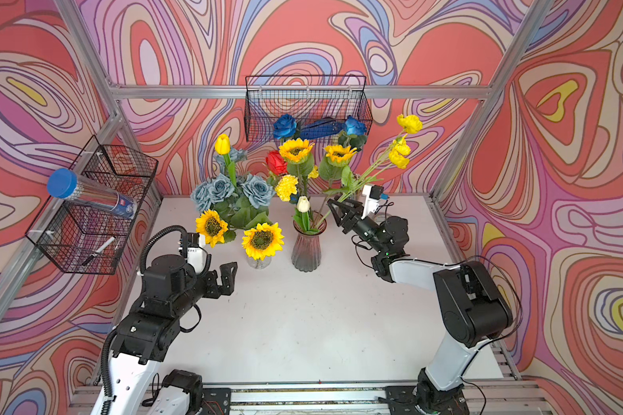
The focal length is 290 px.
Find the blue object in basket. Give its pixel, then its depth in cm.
(319, 129), 92.0 cm
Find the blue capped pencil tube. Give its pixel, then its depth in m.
(68, 184), 0.624 m
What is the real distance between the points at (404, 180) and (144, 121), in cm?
102.3
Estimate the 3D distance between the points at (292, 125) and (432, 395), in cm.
72.7
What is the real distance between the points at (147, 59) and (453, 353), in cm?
107.7
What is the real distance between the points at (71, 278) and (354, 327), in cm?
80.2
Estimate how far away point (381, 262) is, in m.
0.732
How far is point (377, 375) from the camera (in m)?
0.803
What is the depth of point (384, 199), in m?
0.747
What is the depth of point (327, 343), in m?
0.848
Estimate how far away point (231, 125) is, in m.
1.019
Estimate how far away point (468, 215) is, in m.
1.055
